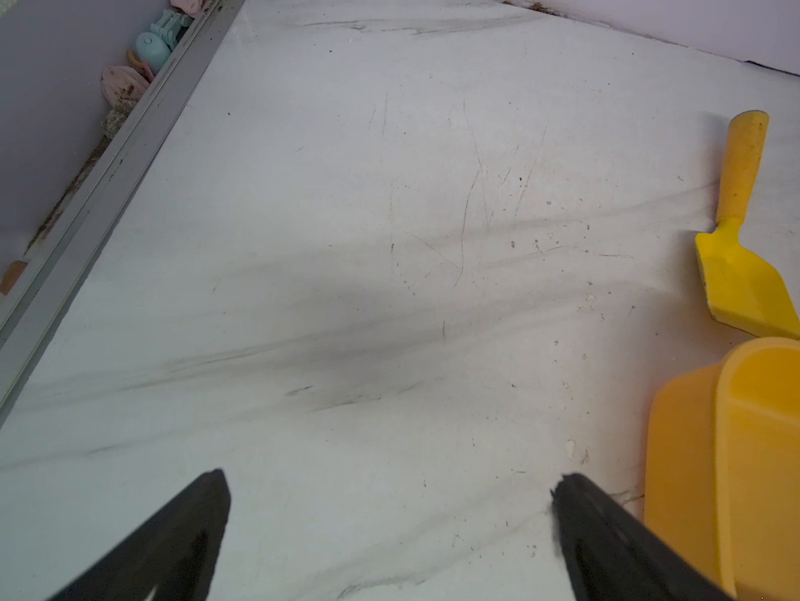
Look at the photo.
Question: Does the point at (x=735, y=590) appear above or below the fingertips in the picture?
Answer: Below.

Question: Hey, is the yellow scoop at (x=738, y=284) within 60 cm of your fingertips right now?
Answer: Yes.

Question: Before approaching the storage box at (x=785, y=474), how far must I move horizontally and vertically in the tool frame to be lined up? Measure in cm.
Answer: 25.5 cm right, 10.8 cm down.

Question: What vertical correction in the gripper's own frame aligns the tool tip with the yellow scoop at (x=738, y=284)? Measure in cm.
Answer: 2.3 cm down.

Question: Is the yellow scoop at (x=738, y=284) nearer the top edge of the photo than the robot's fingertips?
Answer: Yes.

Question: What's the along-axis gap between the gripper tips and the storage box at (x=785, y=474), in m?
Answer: Approx. 0.088 m.

